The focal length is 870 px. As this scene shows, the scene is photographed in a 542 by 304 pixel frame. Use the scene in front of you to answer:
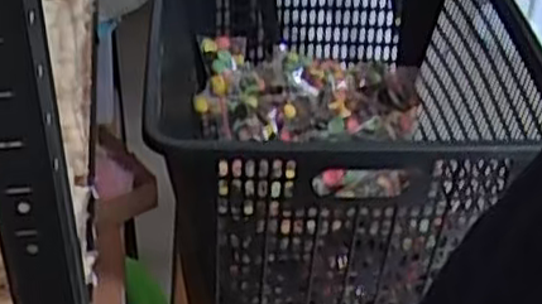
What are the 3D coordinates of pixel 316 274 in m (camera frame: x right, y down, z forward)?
(0.051, 0.137, 0.980)

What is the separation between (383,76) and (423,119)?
3.98 inches

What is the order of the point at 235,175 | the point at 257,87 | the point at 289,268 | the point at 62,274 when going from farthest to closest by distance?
the point at 257,87 → the point at 289,268 → the point at 235,175 → the point at 62,274

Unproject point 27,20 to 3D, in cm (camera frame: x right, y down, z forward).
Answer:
(-11.6, -6.2, 40.7)

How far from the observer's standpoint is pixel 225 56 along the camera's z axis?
1.332 metres

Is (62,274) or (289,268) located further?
(289,268)

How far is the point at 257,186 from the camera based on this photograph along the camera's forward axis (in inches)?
34.14

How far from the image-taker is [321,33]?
138.2 cm

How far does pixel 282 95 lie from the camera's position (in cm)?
128.6

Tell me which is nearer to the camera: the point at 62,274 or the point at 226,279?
the point at 62,274

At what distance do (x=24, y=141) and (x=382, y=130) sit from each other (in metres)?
0.897

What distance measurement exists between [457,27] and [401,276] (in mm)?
451

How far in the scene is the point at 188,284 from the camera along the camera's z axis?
3.683ft

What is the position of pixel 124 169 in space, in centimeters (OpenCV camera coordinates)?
(-21.2, 2.6, 125.2)

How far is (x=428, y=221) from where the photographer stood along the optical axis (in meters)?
0.916

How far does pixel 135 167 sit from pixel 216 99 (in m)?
0.159

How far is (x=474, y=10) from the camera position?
122.0 cm

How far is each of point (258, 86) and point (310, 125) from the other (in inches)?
4.82

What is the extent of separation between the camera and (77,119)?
640 millimetres

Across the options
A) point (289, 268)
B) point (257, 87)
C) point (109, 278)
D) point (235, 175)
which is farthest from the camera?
point (257, 87)

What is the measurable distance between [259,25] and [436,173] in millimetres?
564

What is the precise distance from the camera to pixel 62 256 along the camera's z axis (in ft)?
1.617

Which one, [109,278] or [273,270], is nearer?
[273,270]
